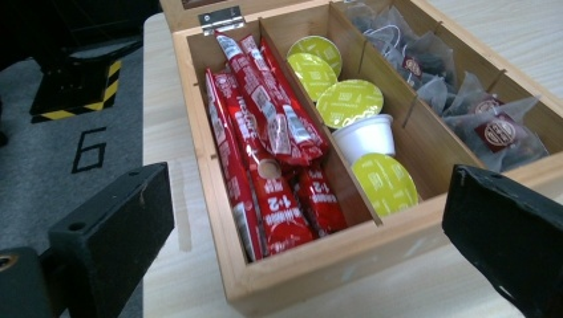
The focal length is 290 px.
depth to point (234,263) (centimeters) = 13.4
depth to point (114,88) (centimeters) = 127.7
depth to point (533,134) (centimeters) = 17.5
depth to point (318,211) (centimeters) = 18.0
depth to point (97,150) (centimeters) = 107.1
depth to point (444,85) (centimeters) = 21.2
